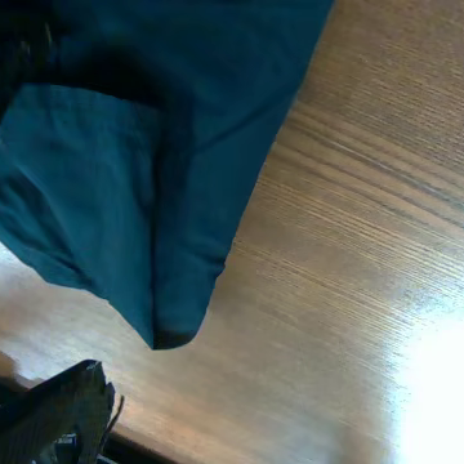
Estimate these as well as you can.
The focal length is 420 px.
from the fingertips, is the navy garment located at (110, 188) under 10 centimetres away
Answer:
no
